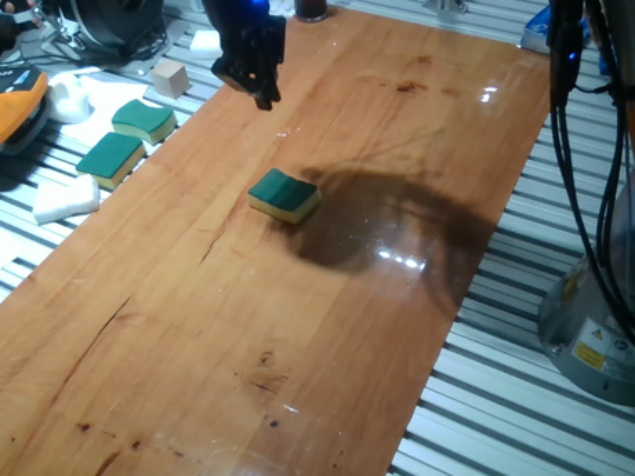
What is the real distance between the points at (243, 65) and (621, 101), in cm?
45.8
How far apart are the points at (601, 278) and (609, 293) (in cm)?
1.8
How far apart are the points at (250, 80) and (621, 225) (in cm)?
46.9
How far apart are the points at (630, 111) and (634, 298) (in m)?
0.240
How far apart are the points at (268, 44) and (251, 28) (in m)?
0.033
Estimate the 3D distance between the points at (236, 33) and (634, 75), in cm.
44.6
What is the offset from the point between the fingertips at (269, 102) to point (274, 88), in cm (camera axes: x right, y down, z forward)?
0.6, -1.7, -0.4
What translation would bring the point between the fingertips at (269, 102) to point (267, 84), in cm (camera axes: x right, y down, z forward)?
-0.3, -2.3, -0.3
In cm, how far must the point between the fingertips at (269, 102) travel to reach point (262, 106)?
2.5
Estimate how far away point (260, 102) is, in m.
0.817
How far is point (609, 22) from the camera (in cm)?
50.7
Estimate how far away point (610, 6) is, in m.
0.497
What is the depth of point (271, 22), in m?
0.803
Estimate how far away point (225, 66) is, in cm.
73.9
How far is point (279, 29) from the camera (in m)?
0.810
